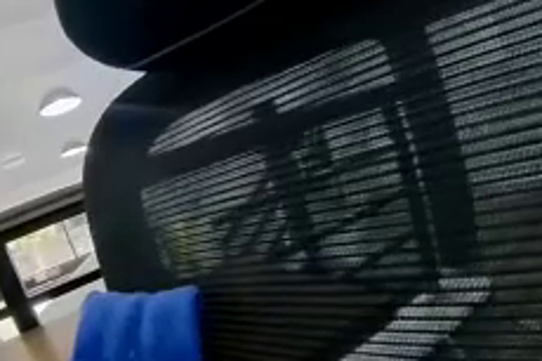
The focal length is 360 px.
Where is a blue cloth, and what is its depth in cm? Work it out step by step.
Pixel: (140, 340)
Edges: (76, 340), (199, 340)
Size in the image = 199 - 76 = 123 px
Physical size ~ 6.9 cm
Distance = focal length * physical size / size in the image = 360 * 6.9 / 123 = 20.2 cm
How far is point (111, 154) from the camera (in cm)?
24.2
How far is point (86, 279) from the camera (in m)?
0.933
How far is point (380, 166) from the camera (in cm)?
13.7
